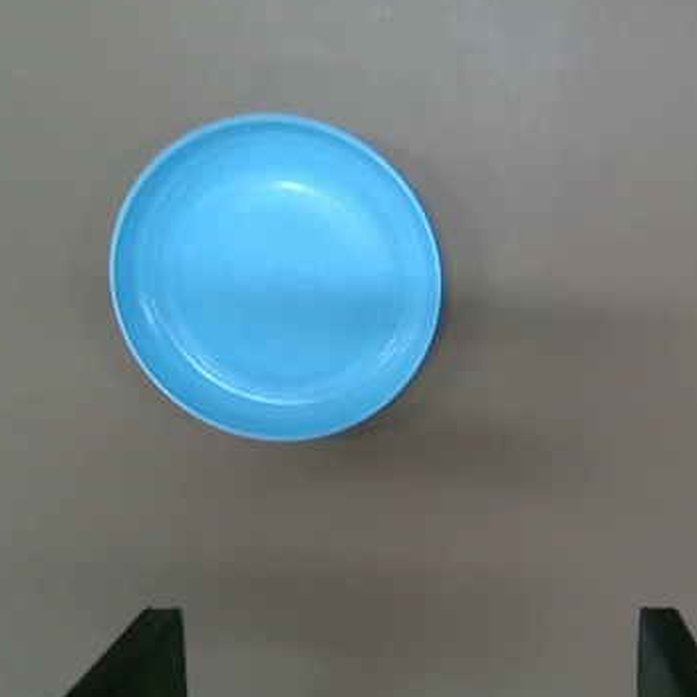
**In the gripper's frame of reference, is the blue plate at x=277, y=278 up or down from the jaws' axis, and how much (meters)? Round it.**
up by 0.07

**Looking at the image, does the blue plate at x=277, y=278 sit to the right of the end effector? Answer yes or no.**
No

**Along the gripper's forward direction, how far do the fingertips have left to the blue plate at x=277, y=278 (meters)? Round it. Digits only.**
0.32

